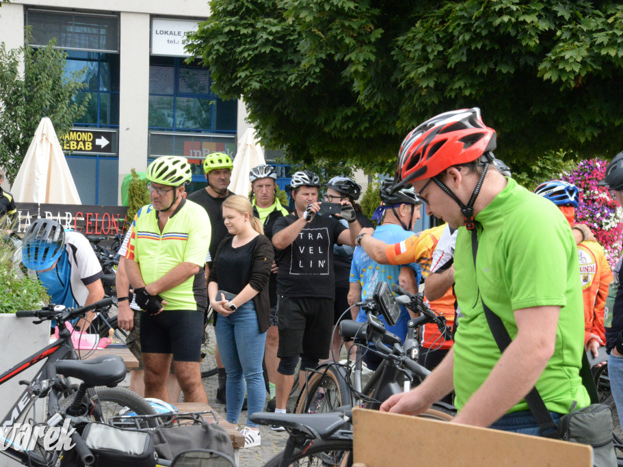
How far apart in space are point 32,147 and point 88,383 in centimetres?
1217

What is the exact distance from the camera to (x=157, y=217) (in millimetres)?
5539

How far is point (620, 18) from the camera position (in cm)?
722

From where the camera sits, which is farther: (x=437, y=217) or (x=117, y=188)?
(x=117, y=188)

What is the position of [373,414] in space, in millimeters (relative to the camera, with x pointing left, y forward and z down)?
(-160, 1882, 471)

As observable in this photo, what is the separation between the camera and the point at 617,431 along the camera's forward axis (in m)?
6.12

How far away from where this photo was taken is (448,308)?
466cm

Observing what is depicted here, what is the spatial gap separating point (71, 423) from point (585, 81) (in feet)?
21.0

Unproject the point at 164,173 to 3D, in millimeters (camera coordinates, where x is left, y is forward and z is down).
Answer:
(1098, 5421, -449)

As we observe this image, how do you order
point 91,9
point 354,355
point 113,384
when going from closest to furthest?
point 113,384 < point 354,355 < point 91,9

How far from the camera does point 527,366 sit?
6.24 feet

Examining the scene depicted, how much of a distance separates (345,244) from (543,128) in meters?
3.26

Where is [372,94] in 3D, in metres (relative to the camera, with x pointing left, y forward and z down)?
(-0.78, 9.33, -1.80)

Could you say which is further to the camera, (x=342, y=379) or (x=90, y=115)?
(x=90, y=115)

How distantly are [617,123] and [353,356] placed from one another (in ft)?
12.8

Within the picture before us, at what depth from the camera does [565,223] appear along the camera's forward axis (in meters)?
2.03

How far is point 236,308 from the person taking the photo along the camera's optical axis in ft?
18.9

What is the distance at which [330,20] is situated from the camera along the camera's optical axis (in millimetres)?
9358

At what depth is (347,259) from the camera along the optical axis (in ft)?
25.1

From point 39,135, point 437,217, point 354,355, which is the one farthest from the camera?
point 39,135

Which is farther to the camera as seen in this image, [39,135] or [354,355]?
[39,135]

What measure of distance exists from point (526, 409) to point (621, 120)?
654cm

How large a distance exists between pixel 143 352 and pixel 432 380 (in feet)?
11.6
